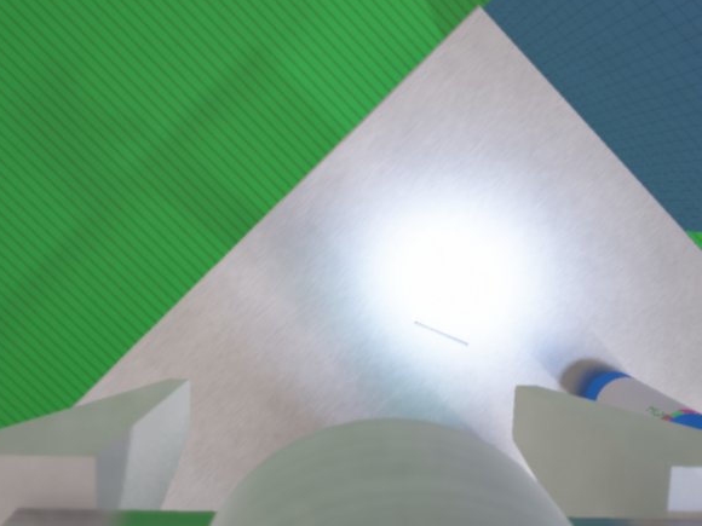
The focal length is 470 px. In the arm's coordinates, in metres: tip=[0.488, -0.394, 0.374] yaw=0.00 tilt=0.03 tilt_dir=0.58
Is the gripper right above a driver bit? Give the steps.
Driver bit: at (441, 333)
Going straight down, the gripper lands at: (318, 268)
Error right in the image ~ 0.113 m
Error up in the image ~ -0.057 m
Image right, in the arm's axes = (cos(yaw), sin(yaw)) = (cos(0.00), sin(0.00)) = (1.000, 0.000)
Image up, in the arm's axes = (-sin(yaw), cos(yaw)) = (0.000, 1.000)
Move = error right * image right + error up * image up = 0.113 * (1.000, 0.000) + (-0.057) * (0.000, 1.000) = (0.113, -0.057) m
Target = tip + move = (0.488, -0.394) + (0.113, -0.057) = (0.601, -0.451) m
Distance to move = sqrt(0.113**2 + (-0.057)**2) = 0.127 m
Lined up (within 0.02 m)? 0.127 >= 0.02, so no
